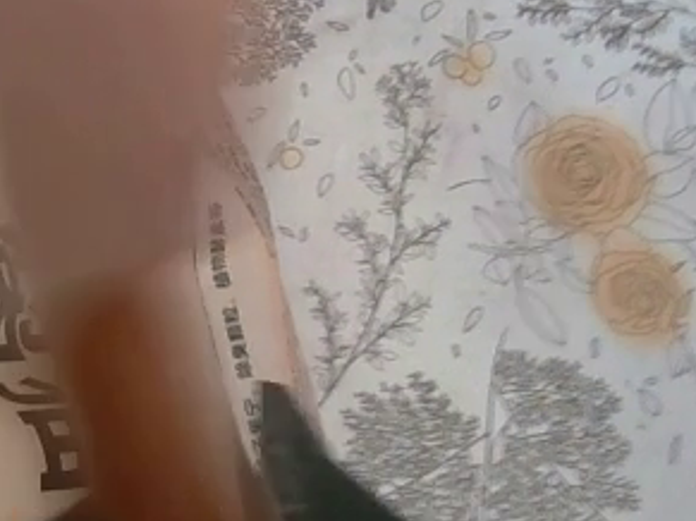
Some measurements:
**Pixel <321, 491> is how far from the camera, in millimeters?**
100 mm.

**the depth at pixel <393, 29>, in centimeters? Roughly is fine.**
32 cm.

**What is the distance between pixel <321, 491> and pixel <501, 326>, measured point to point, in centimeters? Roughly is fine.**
20 cm.

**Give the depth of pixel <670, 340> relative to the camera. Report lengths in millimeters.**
295 mm.

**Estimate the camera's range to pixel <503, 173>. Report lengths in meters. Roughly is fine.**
0.31 m.

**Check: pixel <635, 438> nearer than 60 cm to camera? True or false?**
True.

